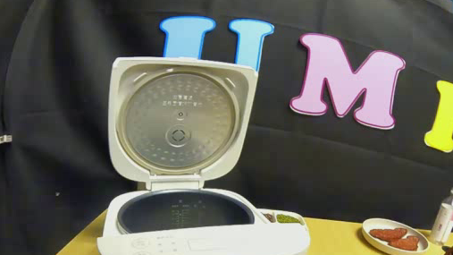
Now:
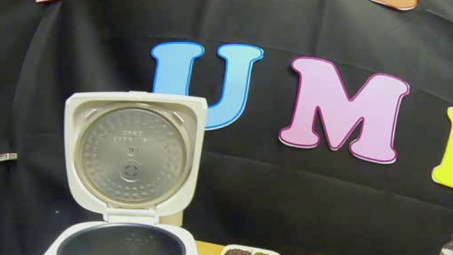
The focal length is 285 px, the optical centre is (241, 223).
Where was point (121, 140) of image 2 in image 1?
[170, 104]
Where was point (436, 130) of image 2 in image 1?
[427, 100]
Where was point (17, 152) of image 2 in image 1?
[11, 134]
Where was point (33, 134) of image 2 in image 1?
[30, 114]
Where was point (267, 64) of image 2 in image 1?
[277, 39]
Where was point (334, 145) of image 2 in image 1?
[340, 112]
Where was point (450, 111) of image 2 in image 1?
[439, 84]
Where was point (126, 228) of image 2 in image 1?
[176, 194]
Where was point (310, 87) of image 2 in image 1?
[318, 60]
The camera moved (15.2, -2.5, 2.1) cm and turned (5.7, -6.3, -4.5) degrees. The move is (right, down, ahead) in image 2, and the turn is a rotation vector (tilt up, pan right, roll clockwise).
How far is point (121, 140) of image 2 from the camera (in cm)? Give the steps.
In image 1: (170, 104)
Lens distortion: too large to triangulate
Depth by eye ≈ 44.0 cm
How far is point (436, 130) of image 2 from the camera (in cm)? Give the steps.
In image 1: (427, 100)
Lens distortion: too large to triangulate
Depth by eye ≈ 69.1 cm
